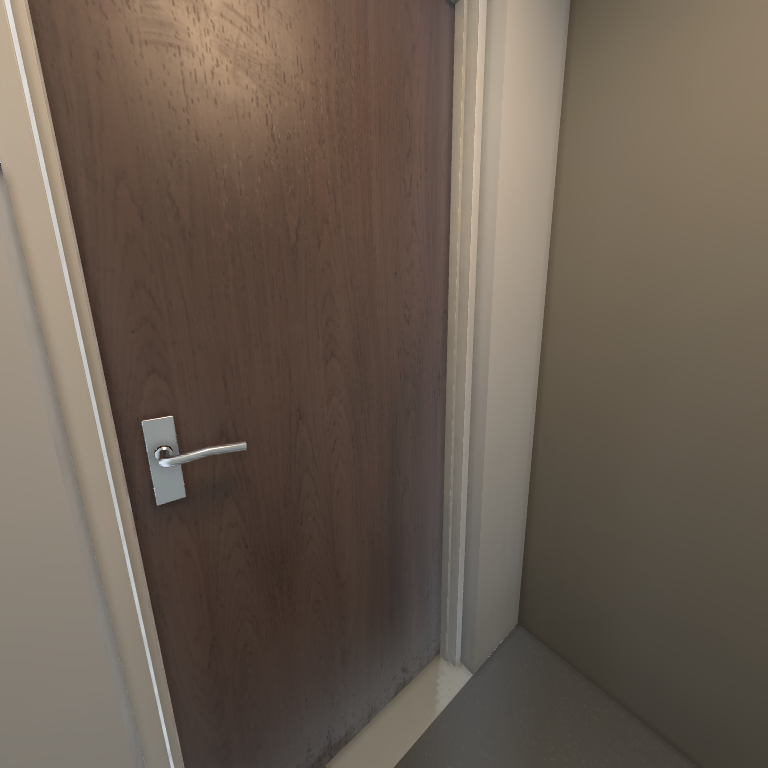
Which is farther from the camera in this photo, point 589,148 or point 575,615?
point 575,615

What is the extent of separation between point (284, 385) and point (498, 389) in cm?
61.1

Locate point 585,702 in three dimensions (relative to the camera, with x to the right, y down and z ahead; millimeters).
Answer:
(657, 1039, 990)

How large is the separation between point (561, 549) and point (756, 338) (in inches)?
31.99

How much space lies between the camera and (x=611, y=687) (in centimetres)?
99.7

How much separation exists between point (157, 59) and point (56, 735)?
91.4 cm

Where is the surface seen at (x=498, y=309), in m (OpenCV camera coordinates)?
(0.317, -0.206, 0.841)

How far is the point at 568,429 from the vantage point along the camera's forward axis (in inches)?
39.06

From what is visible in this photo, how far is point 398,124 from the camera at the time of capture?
2.277ft

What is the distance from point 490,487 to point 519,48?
1159 millimetres

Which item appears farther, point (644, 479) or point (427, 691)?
point (427, 691)

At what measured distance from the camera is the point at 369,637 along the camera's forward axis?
2.908 feet

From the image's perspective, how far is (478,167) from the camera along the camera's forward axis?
78.6 cm

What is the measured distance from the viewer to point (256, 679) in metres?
0.678

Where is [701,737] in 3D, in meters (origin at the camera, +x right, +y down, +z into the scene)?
(0.868, 0.967, 0.830)

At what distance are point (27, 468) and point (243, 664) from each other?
0.610m

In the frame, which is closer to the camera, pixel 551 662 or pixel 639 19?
pixel 639 19

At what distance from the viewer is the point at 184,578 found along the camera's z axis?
21.91 inches

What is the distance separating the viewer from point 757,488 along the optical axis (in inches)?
27.16

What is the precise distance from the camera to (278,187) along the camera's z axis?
0.558 metres

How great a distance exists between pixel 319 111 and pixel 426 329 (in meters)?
0.515

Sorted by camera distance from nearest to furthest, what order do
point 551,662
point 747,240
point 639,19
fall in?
point 747,240
point 639,19
point 551,662

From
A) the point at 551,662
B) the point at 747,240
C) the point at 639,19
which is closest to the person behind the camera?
the point at 747,240
